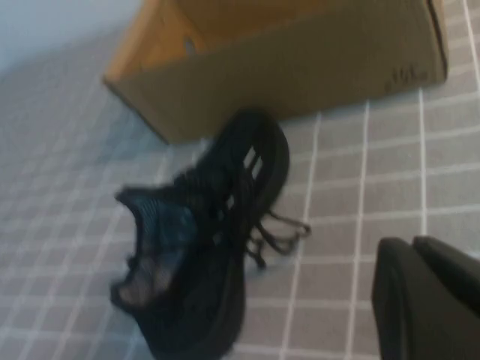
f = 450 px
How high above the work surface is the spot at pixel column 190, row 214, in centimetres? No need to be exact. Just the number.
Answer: 6
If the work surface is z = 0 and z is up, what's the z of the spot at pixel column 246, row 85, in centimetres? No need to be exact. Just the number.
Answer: 6
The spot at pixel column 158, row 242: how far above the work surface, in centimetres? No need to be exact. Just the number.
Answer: 5
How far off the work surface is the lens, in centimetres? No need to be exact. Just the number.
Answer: 31
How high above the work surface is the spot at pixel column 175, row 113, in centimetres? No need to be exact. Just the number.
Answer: 5
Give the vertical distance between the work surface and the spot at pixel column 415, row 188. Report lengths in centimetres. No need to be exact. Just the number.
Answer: 0
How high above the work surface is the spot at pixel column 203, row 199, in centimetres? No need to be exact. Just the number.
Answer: 5
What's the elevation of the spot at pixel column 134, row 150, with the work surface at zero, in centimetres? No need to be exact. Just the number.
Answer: 0
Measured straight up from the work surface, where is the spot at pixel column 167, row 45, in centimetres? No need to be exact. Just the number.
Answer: 7
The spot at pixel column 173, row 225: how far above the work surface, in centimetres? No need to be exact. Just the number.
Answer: 5
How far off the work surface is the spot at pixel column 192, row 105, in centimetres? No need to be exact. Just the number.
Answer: 5
